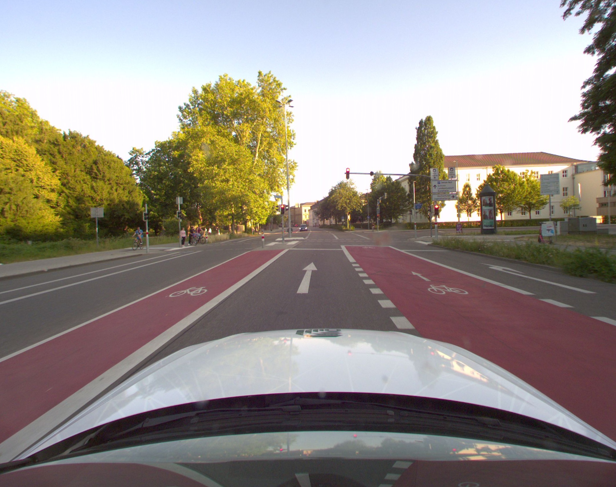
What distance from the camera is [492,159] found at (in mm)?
63331

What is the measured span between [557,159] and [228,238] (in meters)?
75.6

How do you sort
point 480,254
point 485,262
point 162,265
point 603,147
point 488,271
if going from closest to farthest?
point 488,271 → point 485,262 → point 162,265 → point 480,254 → point 603,147

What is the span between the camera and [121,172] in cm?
4196

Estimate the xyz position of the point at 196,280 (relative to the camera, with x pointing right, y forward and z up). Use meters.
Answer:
(-3.28, 8.38, -1.06)

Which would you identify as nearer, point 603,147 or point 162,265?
point 162,265

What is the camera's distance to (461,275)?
8.08 metres

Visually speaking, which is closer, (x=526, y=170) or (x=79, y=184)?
(x=79, y=184)

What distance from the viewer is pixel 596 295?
5.75 meters

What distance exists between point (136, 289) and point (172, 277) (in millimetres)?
1508

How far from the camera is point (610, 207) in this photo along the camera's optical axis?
4377 centimetres

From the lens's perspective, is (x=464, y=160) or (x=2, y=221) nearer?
(x=2, y=221)

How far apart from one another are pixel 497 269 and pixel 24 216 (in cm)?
4144

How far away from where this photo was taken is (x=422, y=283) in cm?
700

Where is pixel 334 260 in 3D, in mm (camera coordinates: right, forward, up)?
(1139, 11879, -676)

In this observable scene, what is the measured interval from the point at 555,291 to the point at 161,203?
60600 mm

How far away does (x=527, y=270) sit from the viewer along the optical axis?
8816 millimetres

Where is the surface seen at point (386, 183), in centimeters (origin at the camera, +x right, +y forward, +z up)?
(1734, 5968, 1313)

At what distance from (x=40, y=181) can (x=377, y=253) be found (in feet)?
132

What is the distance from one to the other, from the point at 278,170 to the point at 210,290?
144 ft

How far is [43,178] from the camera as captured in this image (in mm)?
32601

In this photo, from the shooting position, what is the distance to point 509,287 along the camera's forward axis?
648cm

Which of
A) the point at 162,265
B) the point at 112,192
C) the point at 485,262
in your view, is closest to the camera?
the point at 485,262
